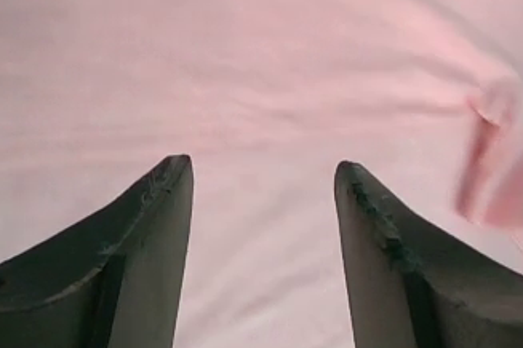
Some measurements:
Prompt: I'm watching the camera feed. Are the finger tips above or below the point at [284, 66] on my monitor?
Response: below

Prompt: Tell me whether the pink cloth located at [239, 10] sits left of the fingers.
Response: yes

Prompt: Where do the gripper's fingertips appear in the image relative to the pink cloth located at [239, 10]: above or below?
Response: below

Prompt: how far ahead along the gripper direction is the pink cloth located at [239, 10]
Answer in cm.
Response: 13.5 cm

